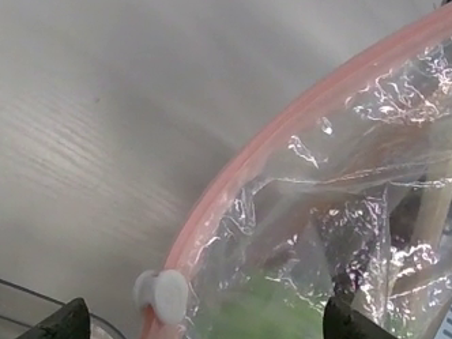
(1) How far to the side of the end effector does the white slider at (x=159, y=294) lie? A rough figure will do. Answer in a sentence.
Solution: Taken left-right from the claw, the white slider at (x=159, y=294) is located 14 mm to the left.
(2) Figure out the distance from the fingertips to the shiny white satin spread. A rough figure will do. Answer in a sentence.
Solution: This image doesn't seem to have a shiny white satin spread in it.
